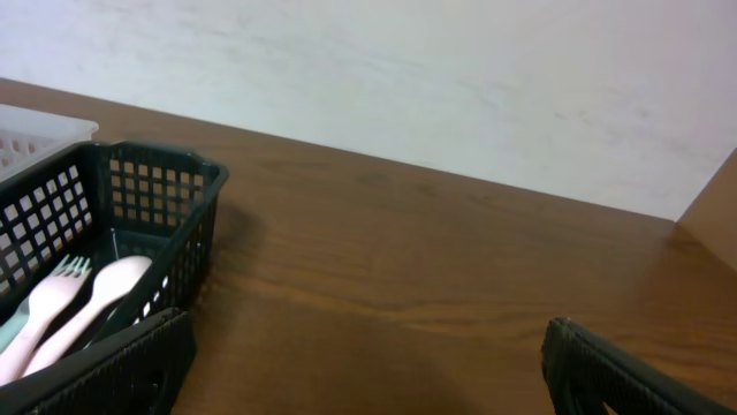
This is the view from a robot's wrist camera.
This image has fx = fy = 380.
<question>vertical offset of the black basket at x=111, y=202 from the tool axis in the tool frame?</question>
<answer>The gripper's vertical error to the black basket at x=111, y=202, expressed in its own frame, is 0.064 m down.</answer>
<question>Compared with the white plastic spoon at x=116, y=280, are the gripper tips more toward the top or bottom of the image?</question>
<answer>The gripper tips are nearer the bottom of the image than the white plastic spoon at x=116, y=280.</answer>
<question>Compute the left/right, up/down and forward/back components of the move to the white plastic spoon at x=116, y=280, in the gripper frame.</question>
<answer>Shift 0.191 m left, 0.099 m down and 0.161 m forward.</answer>
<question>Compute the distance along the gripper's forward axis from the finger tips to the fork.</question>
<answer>Roughly 0.137 m.</answer>
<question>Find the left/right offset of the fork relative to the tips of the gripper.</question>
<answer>It comes to 0.219 m left.</answer>
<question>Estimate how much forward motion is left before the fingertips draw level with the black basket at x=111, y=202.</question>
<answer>0.230 m or so.</answer>
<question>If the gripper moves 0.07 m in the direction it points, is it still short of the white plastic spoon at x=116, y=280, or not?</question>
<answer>Yes</answer>
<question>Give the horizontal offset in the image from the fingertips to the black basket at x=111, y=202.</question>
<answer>Just about 0.229 m left.</answer>
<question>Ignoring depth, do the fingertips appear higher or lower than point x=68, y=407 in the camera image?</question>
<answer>The fingertips are higher in the camera image.</answer>
